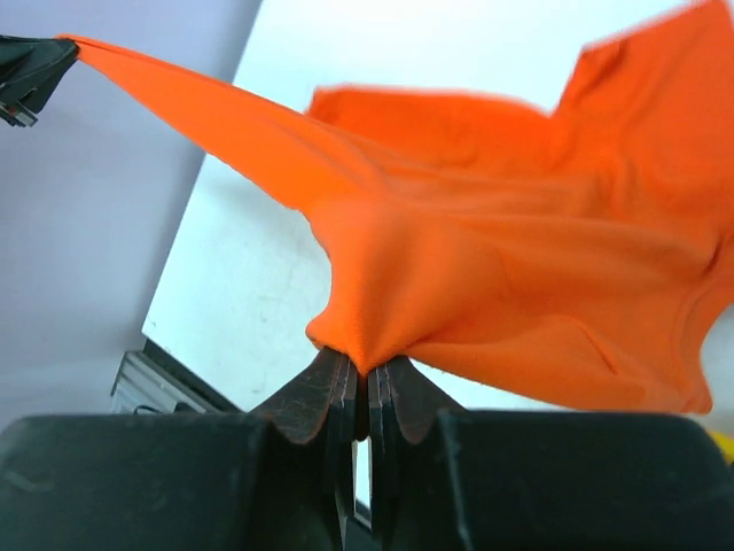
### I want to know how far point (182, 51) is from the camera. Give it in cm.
79.0

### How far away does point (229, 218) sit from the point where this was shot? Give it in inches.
30.5

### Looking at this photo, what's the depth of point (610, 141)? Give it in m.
0.465

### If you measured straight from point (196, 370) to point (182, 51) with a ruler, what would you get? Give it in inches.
21.9

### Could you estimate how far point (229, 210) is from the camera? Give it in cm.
78.0

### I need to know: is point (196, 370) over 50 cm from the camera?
yes

